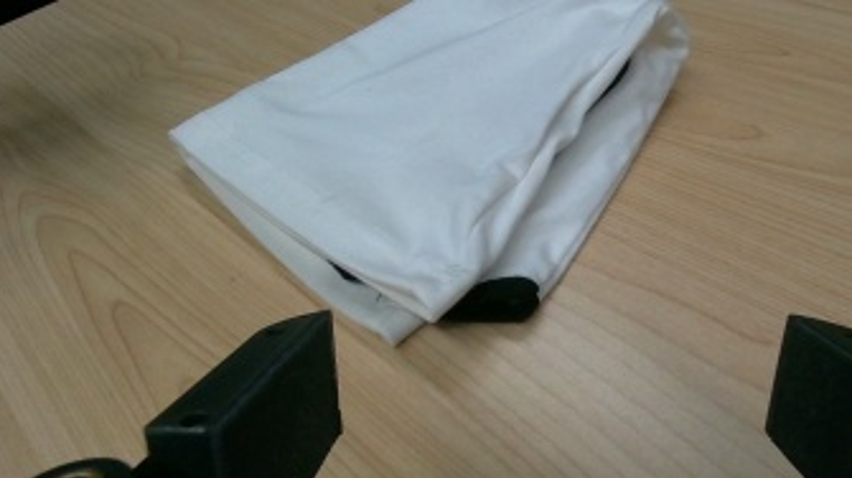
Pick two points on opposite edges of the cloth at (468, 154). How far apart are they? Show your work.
Real size: about 19.7 cm
Opposite edges: (278, 255), (685, 40)
Apparent size = sqrt((685 - 278)^2 + (255 - 40)^2) = 460 px
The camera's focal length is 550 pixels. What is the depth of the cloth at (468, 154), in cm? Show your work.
Depth = focal length * real size / apparent size = 550 * 19.7 / 460 = 23.6 cm
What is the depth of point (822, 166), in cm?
21.4
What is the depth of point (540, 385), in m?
0.172
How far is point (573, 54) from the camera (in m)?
0.223
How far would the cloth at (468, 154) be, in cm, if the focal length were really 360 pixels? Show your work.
Depth = focal length * real size / apparent size = 360 * 19.7 / 460 = 15.4 cm
